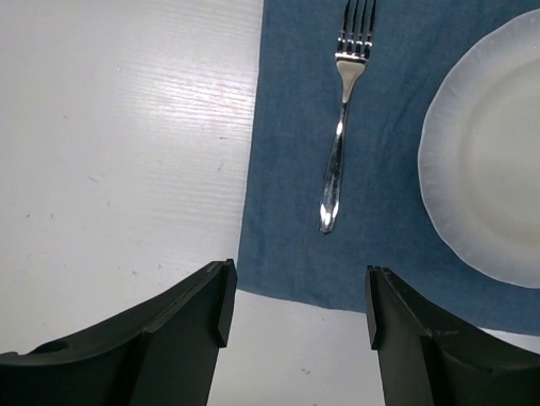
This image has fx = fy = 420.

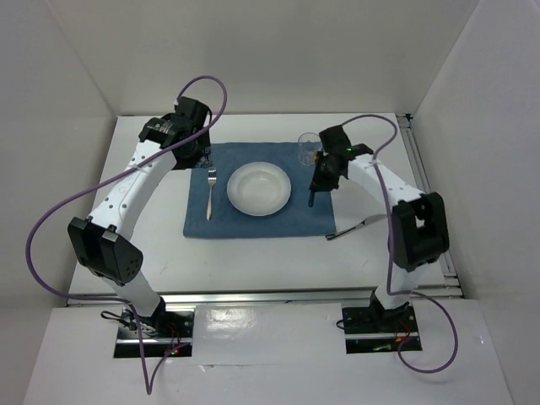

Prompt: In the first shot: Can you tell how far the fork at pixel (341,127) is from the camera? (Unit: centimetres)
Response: Maybe 34.4cm.

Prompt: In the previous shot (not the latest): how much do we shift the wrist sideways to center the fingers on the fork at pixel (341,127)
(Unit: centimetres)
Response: 2.7cm to the right to line up with the fork at pixel (341,127).

